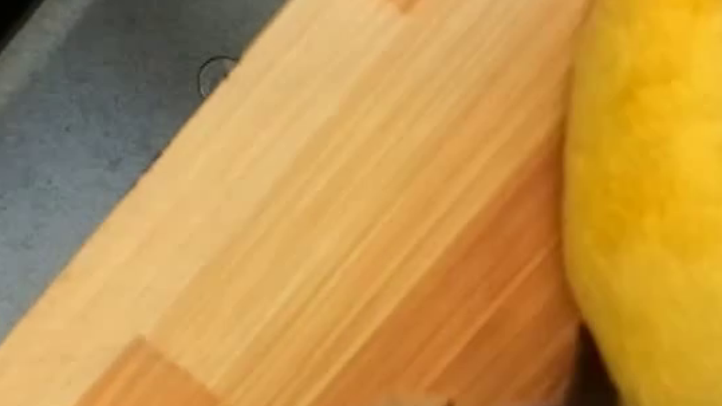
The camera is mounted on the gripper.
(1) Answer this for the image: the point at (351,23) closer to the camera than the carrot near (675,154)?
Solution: no
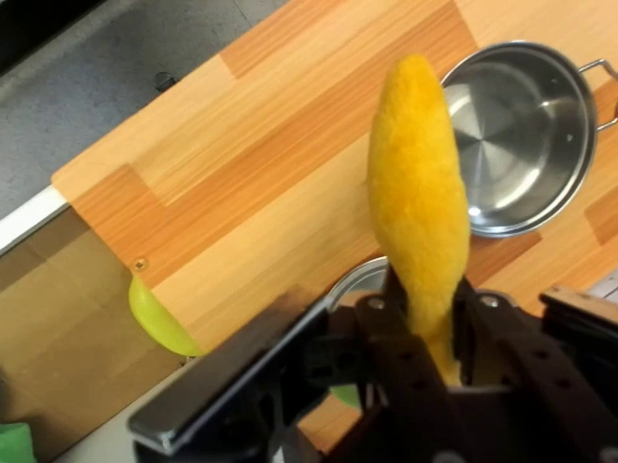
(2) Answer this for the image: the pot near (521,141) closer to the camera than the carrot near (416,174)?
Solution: no
